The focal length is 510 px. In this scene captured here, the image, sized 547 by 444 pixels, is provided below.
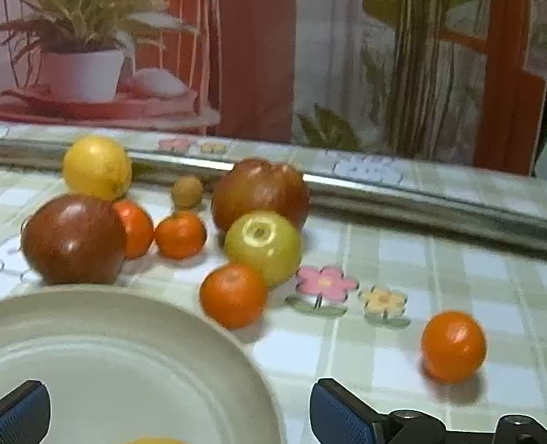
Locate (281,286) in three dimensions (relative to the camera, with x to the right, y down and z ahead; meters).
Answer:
(0.005, 0.041, 0.322)

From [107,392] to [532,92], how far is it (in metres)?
0.710

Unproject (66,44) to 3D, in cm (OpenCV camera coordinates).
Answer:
(-31.2, -28.6, 71.5)

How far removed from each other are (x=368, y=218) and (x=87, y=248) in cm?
22.7

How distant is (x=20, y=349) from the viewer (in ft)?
0.784

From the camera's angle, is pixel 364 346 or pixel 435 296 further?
pixel 435 296

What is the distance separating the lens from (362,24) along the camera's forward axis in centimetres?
67.1

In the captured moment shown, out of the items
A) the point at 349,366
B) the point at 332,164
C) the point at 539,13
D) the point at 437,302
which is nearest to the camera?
the point at 349,366

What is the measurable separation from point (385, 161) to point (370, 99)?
0.727 feet

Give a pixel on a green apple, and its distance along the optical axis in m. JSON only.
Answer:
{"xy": [263, 238], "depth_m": 0.300}

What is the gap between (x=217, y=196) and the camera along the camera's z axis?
13.69 inches

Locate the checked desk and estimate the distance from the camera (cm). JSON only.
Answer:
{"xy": [543, 337], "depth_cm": 28.9}

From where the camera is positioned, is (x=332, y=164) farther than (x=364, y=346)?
Yes

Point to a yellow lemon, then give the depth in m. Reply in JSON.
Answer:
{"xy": [97, 168], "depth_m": 0.379}

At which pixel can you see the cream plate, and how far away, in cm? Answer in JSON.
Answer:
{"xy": [258, 385], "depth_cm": 21.2}

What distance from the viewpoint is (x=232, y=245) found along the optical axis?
302 mm

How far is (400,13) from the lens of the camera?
0.655 metres

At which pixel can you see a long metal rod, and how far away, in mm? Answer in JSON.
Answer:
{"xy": [408, 202], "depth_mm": 389}

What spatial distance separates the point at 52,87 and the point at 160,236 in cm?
55.4

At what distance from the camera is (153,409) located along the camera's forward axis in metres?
0.217

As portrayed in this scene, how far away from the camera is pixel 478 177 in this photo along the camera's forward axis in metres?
0.516

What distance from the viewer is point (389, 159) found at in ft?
1.770
